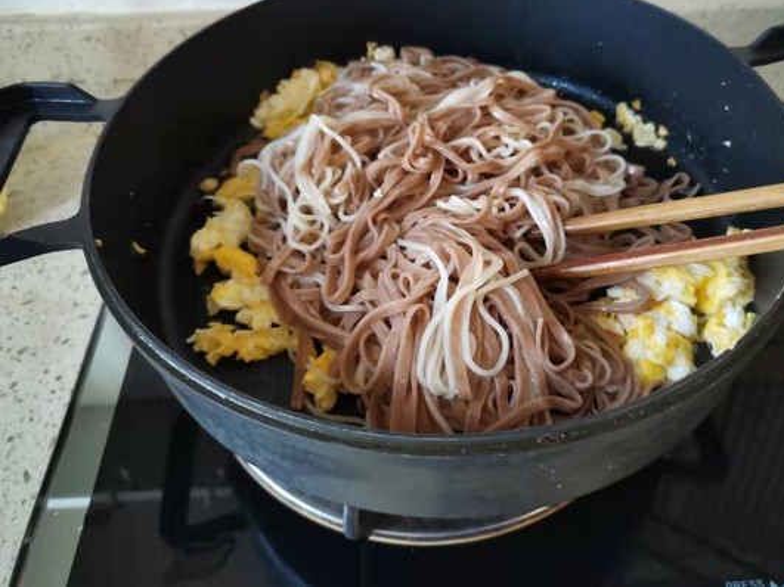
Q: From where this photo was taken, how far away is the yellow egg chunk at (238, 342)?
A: 57.3cm
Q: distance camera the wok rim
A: 44.5cm
